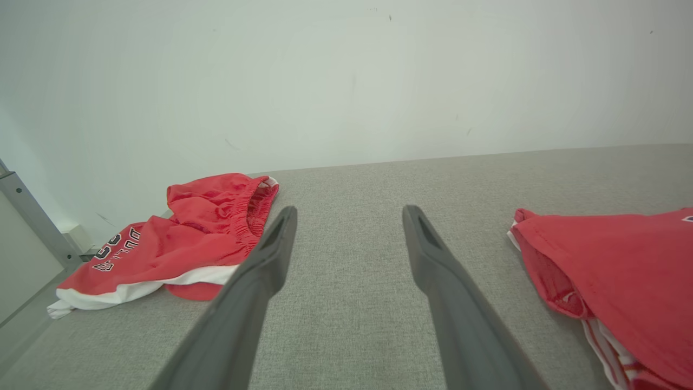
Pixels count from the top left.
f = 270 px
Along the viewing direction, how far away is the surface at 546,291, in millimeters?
212

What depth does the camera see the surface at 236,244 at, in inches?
9.3

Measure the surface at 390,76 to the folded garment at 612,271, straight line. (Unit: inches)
20.4

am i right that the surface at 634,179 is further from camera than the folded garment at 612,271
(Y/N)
Y.

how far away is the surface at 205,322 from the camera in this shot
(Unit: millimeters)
62

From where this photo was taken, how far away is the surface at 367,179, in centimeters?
41.6

